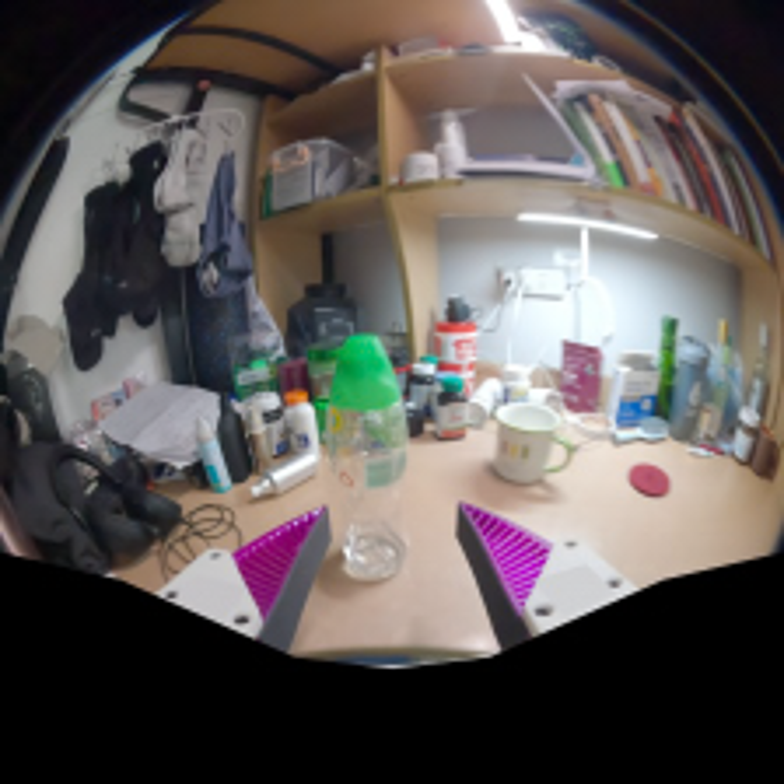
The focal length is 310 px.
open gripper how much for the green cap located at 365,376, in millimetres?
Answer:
Approximately 41 mm.
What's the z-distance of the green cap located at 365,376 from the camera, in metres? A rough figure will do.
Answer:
It's about 0.22 m away.
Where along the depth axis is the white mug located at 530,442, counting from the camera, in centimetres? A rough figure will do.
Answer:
Looks like 37 cm.
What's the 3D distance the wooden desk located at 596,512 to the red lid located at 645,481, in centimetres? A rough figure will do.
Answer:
approx 14 cm
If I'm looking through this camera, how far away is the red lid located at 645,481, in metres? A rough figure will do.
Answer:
Its depth is about 0.34 m.
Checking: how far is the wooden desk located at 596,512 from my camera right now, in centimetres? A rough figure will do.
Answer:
It's roughly 31 cm from the lens.
